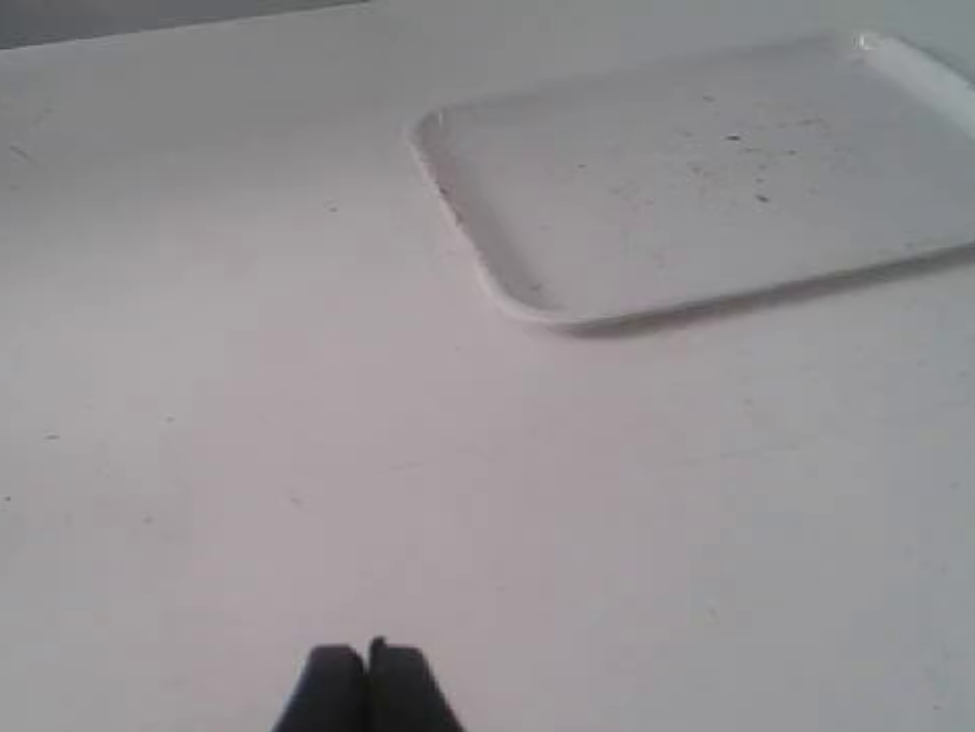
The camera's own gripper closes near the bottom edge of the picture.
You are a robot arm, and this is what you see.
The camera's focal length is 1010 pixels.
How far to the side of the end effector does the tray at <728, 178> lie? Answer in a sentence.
To be in line with the tray at <728, 178>, the fingertips should slide 16.5 cm to the right.
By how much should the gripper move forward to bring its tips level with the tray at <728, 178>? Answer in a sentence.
Looking down the gripper's axis, the fingertips are behind the tray at <728, 178> by 36.6 cm.
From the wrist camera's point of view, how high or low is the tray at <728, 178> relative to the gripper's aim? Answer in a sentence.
The gripper's vertical error to the tray at <728, 178>, expressed in its own frame, is 2.5 cm up.
